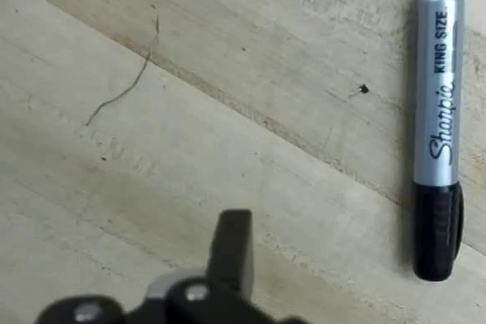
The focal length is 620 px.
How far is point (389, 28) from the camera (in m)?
0.295
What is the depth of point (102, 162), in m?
0.319
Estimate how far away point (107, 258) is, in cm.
33.2
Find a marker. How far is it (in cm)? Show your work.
Position in the image: (441, 2)
Endpoints: (415, 135), (458, 135)
Apparent size = 458 - 415 = 43 px
Physical size ~ 2.0 cm
Depth = focal length * physical size / apparent size = 620 * 2.0 / 43 = 28.8 cm
